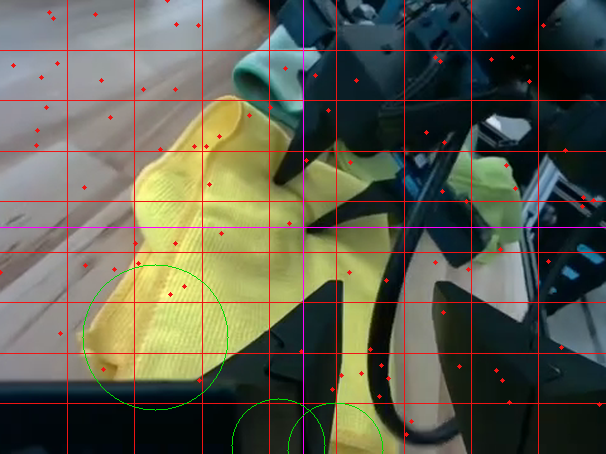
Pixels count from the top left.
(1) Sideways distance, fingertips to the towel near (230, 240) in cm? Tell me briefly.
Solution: Close to 8.2cm to the left.
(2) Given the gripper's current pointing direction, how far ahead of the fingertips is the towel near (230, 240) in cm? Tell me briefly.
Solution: 11.8cm more.
